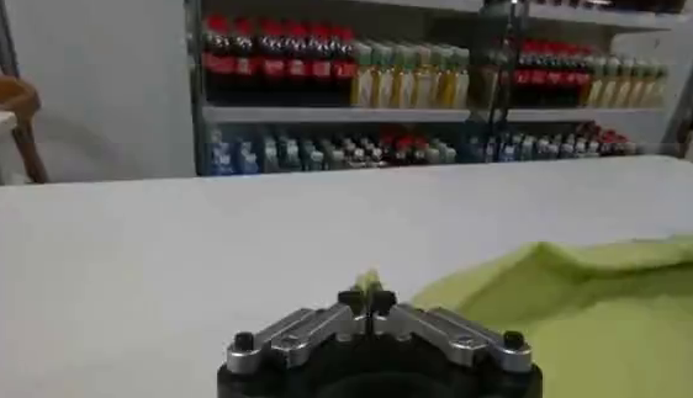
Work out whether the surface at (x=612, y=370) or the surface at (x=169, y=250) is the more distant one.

surface at (x=169, y=250)

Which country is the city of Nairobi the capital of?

Kenya

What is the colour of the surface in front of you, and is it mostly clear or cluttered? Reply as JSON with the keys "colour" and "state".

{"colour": "white", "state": "mostly clear"}

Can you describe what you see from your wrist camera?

My gripper is at the bottom of the view, over a white surface with some yellow-green fabric on the right. In the background there are shelves stocked with rows of bottles, some with dark contents and red labels and others with yellowish contents.

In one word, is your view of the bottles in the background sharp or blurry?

Blurry

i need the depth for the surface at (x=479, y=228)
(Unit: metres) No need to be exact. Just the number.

0.43

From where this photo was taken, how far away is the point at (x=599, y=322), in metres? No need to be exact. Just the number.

0.29

